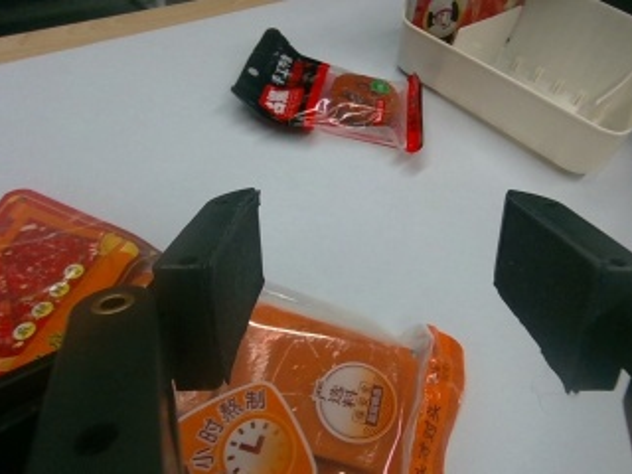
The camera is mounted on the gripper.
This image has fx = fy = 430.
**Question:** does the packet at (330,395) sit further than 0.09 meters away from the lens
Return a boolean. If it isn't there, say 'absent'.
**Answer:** True

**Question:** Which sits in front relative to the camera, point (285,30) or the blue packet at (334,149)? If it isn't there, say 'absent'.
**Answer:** absent

